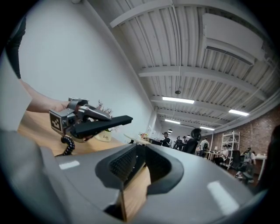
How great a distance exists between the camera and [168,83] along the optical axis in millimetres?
2435

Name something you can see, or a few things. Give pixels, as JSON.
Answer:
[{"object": "ribbed white ceiling", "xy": [197, 57]}, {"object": "brick wall", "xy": [264, 127]}]

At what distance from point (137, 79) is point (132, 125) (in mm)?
1799

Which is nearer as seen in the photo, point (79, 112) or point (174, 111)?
point (79, 112)

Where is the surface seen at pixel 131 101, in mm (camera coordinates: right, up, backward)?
(-332, 363, -2305)

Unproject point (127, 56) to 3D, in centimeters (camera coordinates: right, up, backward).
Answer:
(-37.0, 156.9, -156.4)

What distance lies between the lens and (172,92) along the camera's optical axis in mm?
2862

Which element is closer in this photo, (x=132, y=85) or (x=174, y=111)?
(x=132, y=85)

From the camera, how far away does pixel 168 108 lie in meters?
4.42

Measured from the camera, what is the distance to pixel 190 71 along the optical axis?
136.9 cm

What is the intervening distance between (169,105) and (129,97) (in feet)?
9.00

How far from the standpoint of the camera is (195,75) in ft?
4.44

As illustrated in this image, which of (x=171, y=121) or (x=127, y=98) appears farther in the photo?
(x=171, y=121)

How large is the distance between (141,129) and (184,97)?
8.836 feet

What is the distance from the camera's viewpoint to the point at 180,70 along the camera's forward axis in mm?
1503

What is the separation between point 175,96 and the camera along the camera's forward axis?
2.99 meters

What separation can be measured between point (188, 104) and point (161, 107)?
6.325 feet

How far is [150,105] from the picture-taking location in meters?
3.94
